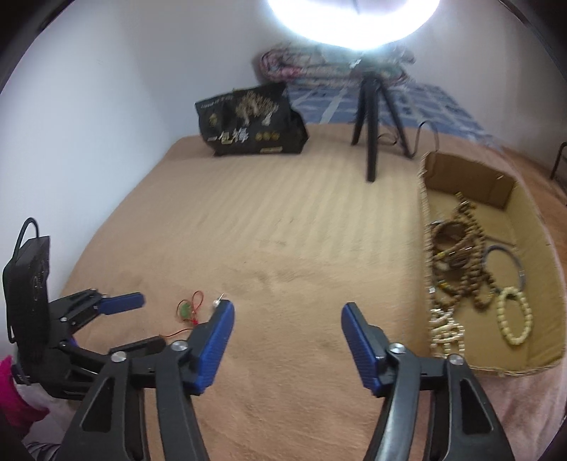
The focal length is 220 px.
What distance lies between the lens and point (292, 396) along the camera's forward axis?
0.15 m

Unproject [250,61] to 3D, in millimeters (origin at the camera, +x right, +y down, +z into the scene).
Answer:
(-181, -944, 805)

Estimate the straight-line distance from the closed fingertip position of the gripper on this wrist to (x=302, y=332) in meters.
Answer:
0.07

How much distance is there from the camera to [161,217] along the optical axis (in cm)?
36.3

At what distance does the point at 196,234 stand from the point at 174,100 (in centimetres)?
58.6

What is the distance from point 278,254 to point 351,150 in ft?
0.88

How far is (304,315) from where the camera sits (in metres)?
0.20

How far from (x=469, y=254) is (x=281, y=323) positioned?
206 mm

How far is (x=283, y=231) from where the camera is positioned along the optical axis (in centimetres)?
27.1

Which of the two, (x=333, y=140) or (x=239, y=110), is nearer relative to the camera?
(x=239, y=110)

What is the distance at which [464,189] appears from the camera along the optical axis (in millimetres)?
227

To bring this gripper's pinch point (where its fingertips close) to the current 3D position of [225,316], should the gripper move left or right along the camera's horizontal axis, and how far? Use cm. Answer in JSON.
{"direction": "left", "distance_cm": 3.1}

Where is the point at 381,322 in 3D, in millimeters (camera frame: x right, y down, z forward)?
(87, 69, 175)

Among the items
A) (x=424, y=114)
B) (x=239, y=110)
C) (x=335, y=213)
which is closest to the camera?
(x=335, y=213)

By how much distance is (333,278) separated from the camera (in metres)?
0.22

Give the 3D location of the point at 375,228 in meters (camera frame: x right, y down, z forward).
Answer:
(0.108, -0.021, 0.244)

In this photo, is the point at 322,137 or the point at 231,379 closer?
the point at 231,379

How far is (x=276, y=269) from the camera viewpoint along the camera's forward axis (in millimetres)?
238

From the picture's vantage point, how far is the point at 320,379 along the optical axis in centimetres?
15.7

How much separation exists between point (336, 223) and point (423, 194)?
0.11 m

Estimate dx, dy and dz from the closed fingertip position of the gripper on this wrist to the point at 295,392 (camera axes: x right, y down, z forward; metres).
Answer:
(0.007, 0.086, 0.024)

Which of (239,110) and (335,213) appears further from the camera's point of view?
(239,110)

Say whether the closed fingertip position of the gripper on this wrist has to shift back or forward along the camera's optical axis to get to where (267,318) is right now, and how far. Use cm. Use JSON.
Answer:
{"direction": "forward", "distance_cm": 7.3}

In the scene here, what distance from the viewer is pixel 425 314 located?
0.12m

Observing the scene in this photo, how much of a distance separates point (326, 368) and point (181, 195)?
395 millimetres

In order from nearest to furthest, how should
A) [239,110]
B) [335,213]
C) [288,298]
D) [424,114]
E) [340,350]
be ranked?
[340,350] → [288,298] → [335,213] → [239,110] → [424,114]

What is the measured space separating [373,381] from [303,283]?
0.16m
